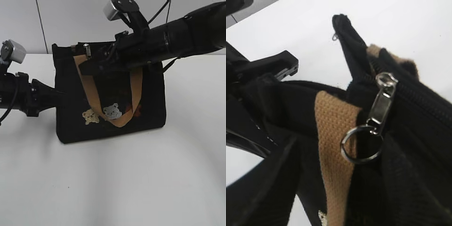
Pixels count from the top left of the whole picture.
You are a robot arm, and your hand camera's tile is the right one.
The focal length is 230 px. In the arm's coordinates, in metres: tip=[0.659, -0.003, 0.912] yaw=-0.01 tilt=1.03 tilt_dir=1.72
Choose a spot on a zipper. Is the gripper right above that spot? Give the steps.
Zipper: at (379, 108)
Going straight down, the gripper lands at: (342, 153)
Error right in the image ≈ 0.023 m
Error up in the image ≈ 0.009 m
Image right, in the arm's axes = (cos(yaw), sin(yaw)) = (cos(-0.01), sin(-0.01)) = (1.000, -0.010)
Image up, in the arm's axes = (-sin(yaw), cos(yaw)) = (0.010, 1.000)
Move = error right * image right + error up * image up = 0.023 * (1.000, -0.010) + 0.009 * (0.010, 1.000) = (0.023, 0.009) m
New position = tip + move = (0.659, -0.003) + (0.023, 0.009) = (0.682, 0.006) m
Distance to move = sqrt(0.023^2 + 0.009^2) = 0.025 m
Lined up (within 0.02 m)? 0.025 >= 0.02, so no
